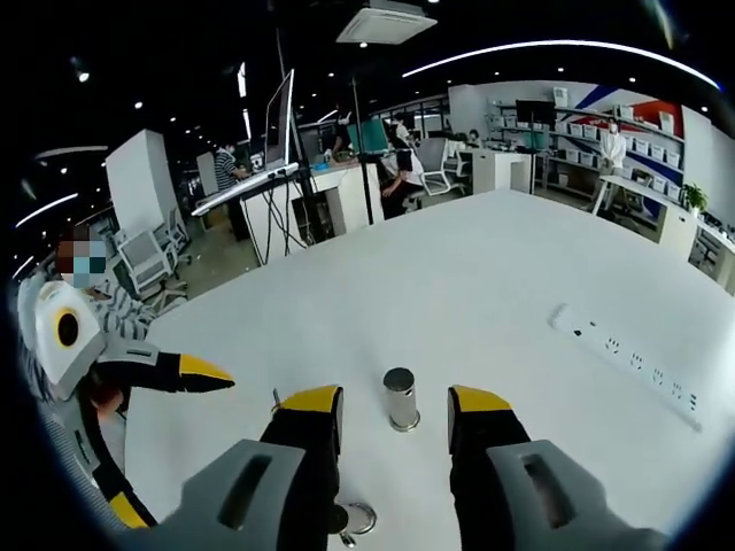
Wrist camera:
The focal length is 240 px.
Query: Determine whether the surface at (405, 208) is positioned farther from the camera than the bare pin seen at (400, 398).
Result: Yes.
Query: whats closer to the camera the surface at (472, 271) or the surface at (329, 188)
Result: The surface at (472, 271).
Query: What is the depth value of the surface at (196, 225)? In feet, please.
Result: 12.2 ft.
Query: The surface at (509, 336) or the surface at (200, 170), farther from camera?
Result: The surface at (200, 170).
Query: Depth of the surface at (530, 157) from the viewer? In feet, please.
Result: 9.3 ft.
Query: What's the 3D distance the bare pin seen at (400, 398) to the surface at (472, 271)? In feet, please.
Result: 0.9 ft.
